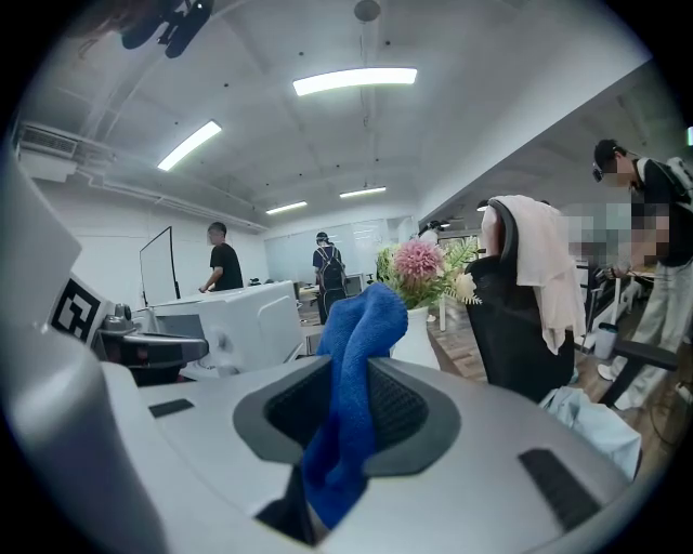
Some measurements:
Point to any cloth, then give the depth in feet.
(351, 357), 0.3 ft
